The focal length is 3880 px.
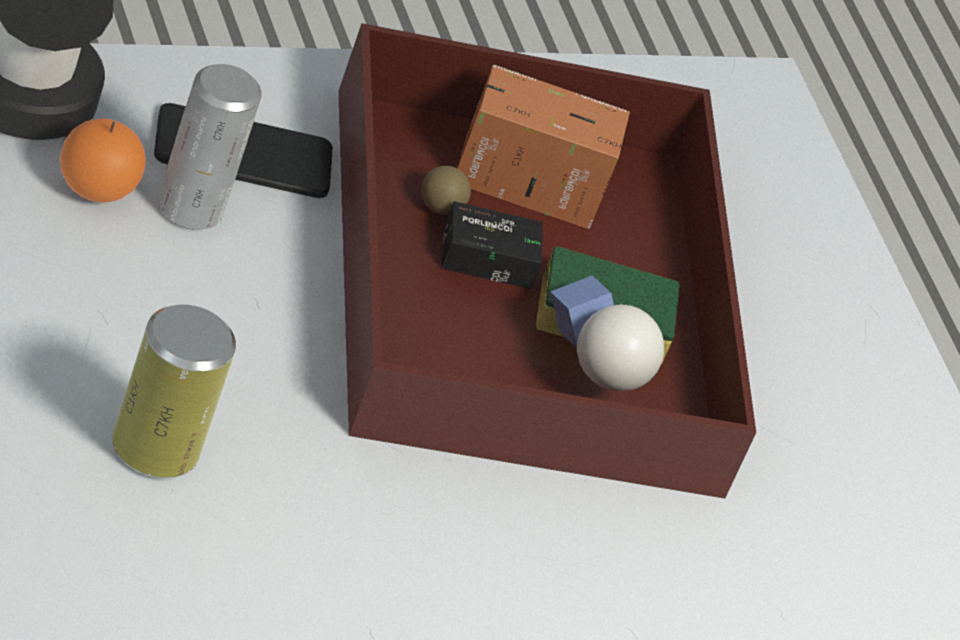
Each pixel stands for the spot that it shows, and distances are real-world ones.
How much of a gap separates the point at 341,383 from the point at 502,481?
0.146 meters

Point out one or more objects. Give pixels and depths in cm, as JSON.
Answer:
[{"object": "can", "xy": [173, 391], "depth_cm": 277.3}]

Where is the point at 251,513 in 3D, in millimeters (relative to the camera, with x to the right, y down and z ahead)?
(-167, 142, 2839)

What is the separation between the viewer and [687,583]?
291.5cm

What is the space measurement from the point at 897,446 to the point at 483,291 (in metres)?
0.352

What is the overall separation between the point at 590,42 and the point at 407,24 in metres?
0.232

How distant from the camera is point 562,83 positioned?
3210mm

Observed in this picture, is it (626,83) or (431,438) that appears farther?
(626,83)

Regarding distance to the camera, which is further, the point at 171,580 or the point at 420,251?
the point at 420,251

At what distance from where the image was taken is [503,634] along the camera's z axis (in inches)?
111.16

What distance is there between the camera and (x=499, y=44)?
15.159 ft

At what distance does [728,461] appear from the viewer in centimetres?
296.4

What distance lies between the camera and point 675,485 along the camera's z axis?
9.775 feet

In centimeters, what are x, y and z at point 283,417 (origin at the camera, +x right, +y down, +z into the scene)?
(-14.8, 7.3, 292.0)

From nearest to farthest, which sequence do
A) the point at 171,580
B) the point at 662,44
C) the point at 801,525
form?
1. the point at 171,580
2. the point at 801,525
3. the point at 662,44

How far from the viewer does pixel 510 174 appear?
3.149 meters

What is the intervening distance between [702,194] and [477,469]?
0.369 meters

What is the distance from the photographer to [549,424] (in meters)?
2.927
